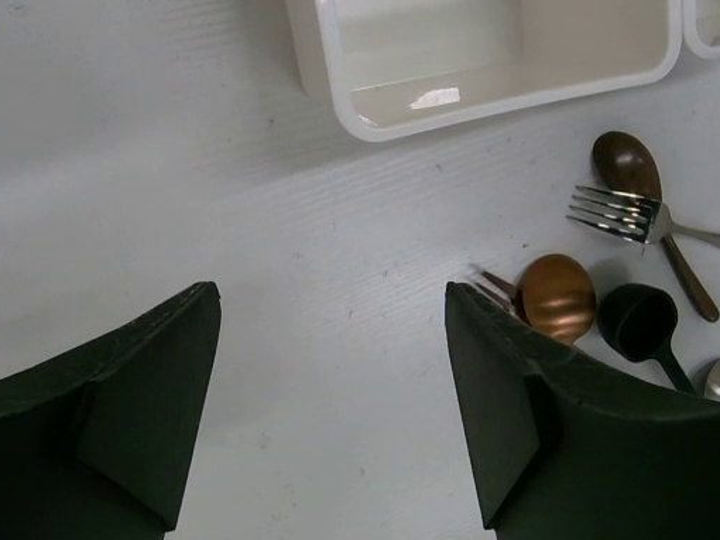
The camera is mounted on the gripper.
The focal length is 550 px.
If this picture were rotated 90 degrees counterclockwise, which of the copper handle at (695, 290) or the copper spoon at (623, 161) would be further left?
A. the copper spoon
B. the copper handle
A.
Were the silver fork at (633, 218) exchanged with an item placed at the very middle of the picture, in which direction, right or left, would the item be carried?
A. right
B. left
A.
If you rotated this photo by 180 degrees, would the copper handle at (695, 290) be the lower of the two, compared with the copper spoon at (623, 161)?
A. yes
B. no
B.
